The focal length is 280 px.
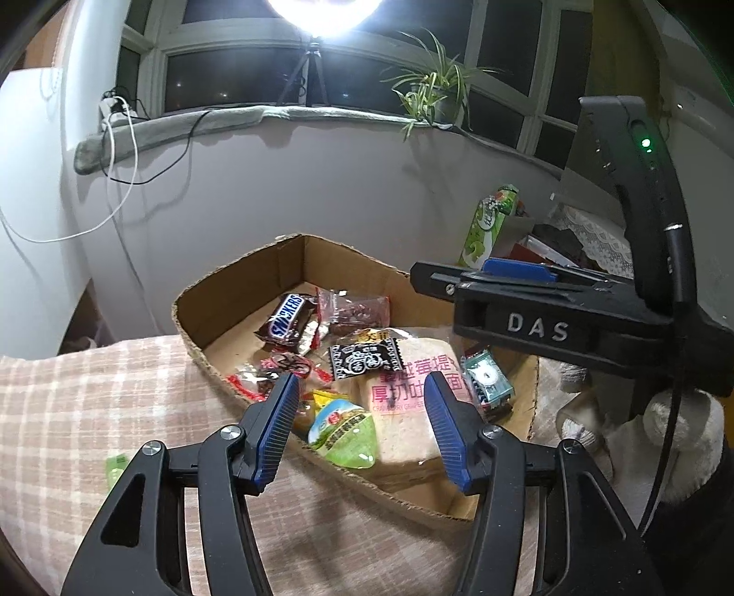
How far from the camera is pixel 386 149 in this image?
0.590m

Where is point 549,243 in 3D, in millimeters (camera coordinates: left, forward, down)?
(-657, 818, -215)

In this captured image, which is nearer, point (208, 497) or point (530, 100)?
point (208, 497)

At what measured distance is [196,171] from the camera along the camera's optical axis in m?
0.452

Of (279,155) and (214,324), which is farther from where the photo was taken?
(279,155)

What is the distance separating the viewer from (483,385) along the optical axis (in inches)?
7.65

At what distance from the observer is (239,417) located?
0.187 m

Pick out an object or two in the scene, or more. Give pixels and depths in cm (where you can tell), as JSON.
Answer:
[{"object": "small green packet", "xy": [118, 466]}, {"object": "red-edged clear packet", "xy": [352, 312]}, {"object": "black-and-white packet", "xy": [364, 360], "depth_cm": 19.0}, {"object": "green egg pouch", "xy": [341, 431], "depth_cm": 14.7}, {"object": "cardboard box", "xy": [239, 293], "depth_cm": 24.6}, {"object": "teal candy", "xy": [486, 381], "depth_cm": 19.6}]

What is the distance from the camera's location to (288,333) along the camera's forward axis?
9.16 inches

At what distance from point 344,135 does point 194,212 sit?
362mm

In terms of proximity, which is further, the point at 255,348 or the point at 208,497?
the point at 255,348

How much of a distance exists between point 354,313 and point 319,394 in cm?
8.1

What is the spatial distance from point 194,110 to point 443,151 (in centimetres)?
107.8

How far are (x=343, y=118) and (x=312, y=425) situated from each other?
583 mm

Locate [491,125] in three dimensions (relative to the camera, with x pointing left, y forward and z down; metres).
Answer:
(-0.849, 1.446, -1.181)

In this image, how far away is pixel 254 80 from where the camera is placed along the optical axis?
892mm

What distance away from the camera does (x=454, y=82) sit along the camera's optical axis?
0.495m

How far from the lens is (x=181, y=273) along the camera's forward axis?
1.861 feet
